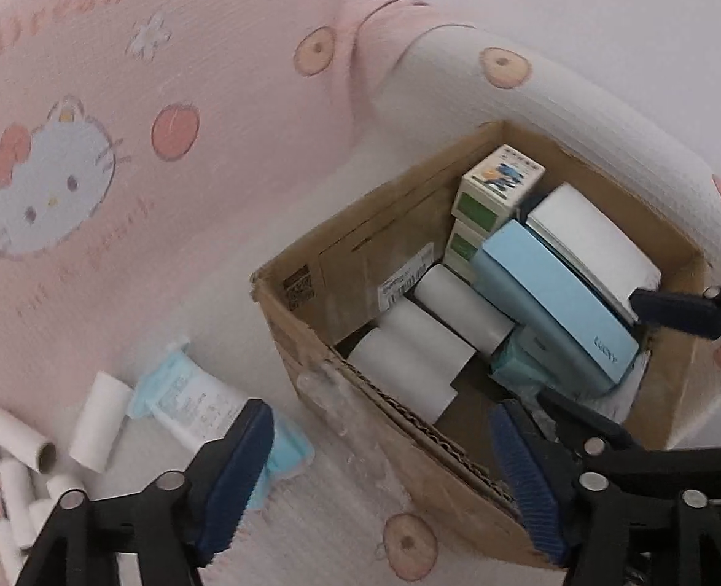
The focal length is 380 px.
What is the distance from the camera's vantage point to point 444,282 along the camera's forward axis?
35.4cm

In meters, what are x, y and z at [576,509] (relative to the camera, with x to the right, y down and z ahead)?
(0.045, 0.045, 0.060)

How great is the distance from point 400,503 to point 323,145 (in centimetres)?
45.0

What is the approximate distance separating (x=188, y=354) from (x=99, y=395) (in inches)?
4.45

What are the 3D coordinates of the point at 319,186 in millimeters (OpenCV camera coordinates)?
(-57, -146, 504)

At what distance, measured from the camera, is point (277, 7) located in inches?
14.06

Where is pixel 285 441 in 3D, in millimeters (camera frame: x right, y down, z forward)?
(-67, 130, 310)

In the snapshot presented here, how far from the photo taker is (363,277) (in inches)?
11.80

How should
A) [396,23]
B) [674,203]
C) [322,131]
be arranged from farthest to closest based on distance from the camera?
1. [322,131]
2. [396,23]
3. [674,203]

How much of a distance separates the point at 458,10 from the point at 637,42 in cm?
21.7

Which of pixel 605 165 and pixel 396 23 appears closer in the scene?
pixel 605 165

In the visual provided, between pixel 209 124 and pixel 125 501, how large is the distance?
17.31 inches

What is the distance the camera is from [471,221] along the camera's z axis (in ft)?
1.011

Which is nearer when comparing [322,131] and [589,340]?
[589,340]

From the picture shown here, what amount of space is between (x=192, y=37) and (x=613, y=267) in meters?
0.488

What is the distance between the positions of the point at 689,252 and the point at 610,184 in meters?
0.095

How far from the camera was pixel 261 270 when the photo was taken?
222 millimetres

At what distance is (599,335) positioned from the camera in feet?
0.789

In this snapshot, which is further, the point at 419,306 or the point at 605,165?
the point at 419,306

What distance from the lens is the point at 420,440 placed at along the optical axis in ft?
0.565

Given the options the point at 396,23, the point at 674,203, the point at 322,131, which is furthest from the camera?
the point at 322,131

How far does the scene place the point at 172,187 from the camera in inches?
16.07

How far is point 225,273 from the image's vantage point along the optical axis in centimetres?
43.6
